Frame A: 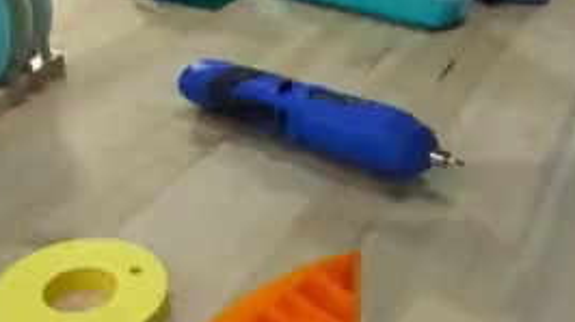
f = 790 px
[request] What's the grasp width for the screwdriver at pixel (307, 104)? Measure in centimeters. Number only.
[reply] 4.6
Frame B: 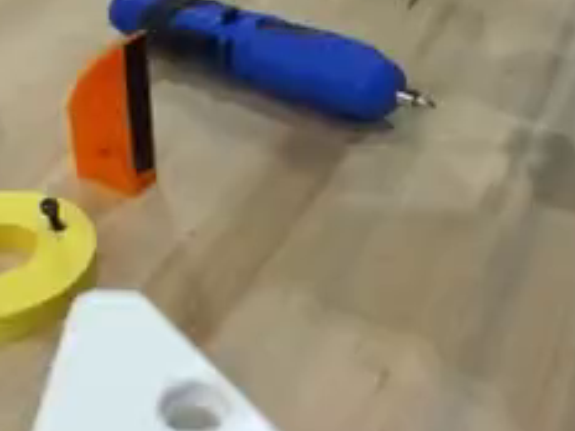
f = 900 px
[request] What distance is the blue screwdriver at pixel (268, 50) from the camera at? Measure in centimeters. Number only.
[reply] 52.9
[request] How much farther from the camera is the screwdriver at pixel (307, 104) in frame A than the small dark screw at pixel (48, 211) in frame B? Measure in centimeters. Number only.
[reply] 12.1
